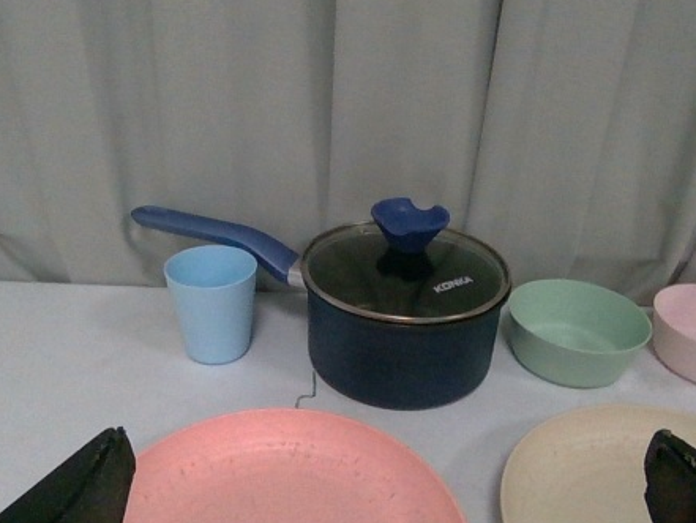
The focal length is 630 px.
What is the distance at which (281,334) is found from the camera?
1.952 ft

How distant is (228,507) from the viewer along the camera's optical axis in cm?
40.1

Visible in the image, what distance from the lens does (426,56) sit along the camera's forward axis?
0.518m

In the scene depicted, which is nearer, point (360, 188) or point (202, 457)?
point (202, 457)

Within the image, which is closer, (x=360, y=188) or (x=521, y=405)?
(x=521, y=405)

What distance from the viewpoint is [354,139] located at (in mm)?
551

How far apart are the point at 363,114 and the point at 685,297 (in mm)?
364

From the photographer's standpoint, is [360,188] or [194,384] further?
[360,188]

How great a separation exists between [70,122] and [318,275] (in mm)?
251

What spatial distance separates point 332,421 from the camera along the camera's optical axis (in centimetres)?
44.9

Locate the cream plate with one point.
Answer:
[603, 520]

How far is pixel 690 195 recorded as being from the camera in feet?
1.921

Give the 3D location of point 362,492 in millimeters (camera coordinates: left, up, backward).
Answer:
(-9, -154, -413)

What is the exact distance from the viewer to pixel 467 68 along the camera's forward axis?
52.3cm

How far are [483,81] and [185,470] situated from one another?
38.3 centimetres

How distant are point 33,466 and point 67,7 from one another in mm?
348

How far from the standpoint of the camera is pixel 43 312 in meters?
0.610

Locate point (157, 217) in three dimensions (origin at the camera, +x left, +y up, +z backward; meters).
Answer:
(0.176, 0.040, -0.575)
